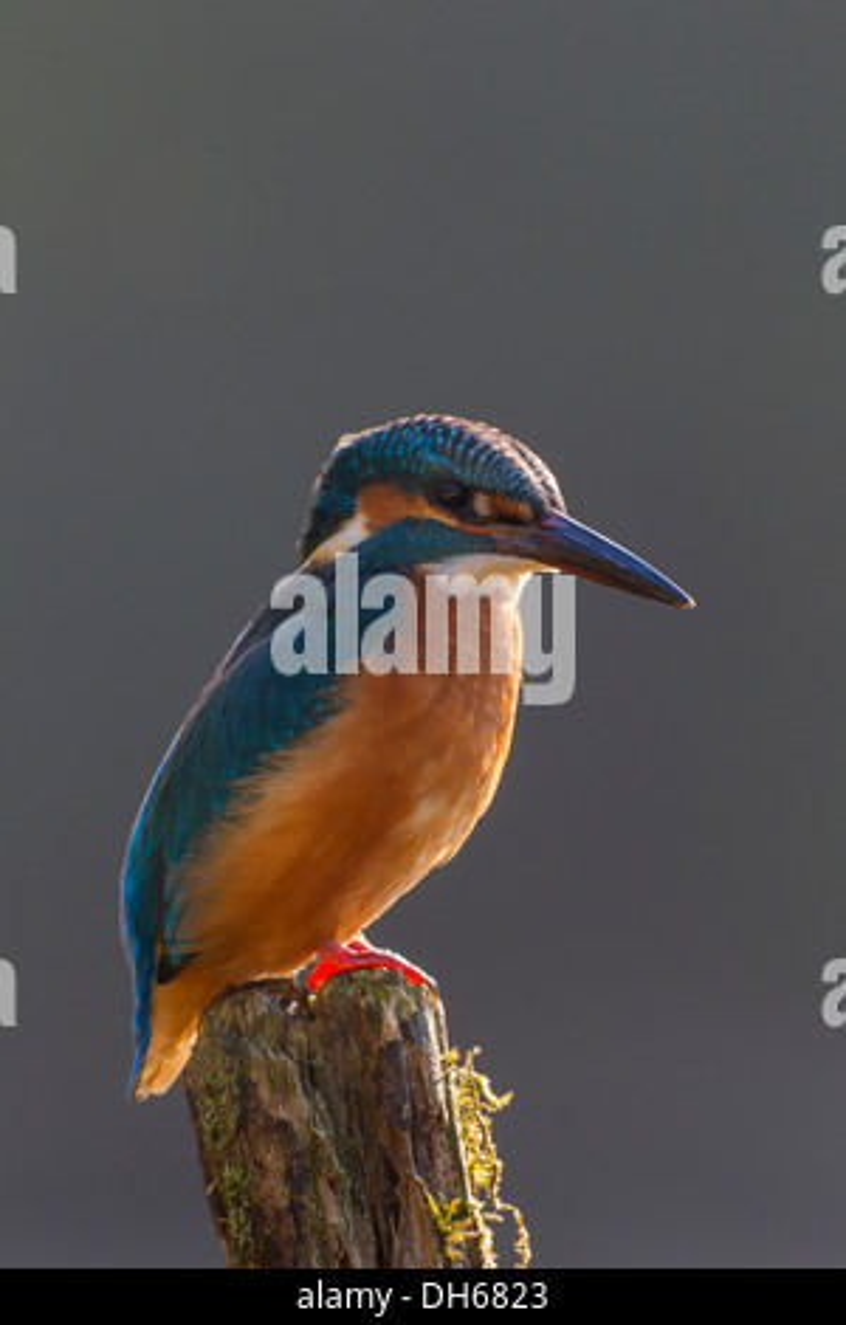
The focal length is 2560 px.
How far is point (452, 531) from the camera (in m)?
0.429
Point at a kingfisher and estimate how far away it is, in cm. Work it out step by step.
Pixel: (342, 731)
Edge pixels: (133, 1092), (523, 444)
Span in the image = sqrt((523 - 133)^2 + (1092 - 444)^2) = 756 px
True span: about 12.8 cm
Depth = focal length * true span / span in the image = 2560 * 12.8 / 756 = 43.3 cm
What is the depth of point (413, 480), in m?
0.432
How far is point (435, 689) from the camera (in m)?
0.430
